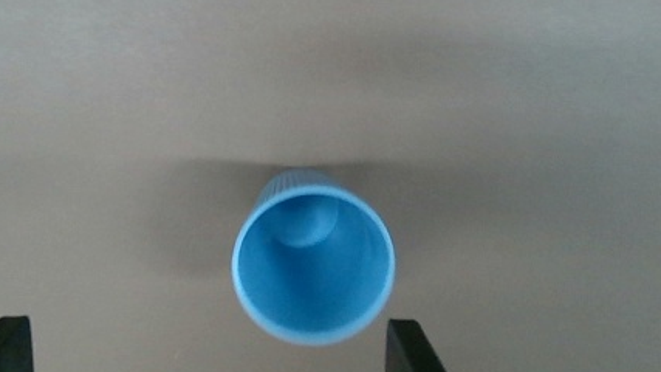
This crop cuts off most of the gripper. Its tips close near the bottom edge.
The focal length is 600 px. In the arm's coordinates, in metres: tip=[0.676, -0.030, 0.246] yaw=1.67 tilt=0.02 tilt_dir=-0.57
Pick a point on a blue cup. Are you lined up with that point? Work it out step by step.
Blue cup: pixel (315, 261)
Where the gripper would land: (237, 180)
Gap right in the picture ≈ 0.050 m
Gap up in the picture ≈ -0.051 m
Picture right, in the arm's axes = (cos(yaw), sin(yaw)) = (cos(1.67), sin(1.67)) = (-0.099, 0.995)
Picture up, in the arm's axes = (-sin(yaw), cos(yaw)) = (-0.995, -0.099)
Move = gap right × picture right + gap up × picture up = 0.050 × (-0.099, 0.995) + (-0.051) × (-0.995, -0.099) = (0.046, 0.055) m
Goal = tip + move = (0.676, -0.030) + (0.046, 0.055) = (0.722, 0.025) m
Length of the move = √(0.046² + 0.055²) = 0.072 m
Lined up (within 0.02 m)? 0.072 ≥ 0.02, so no
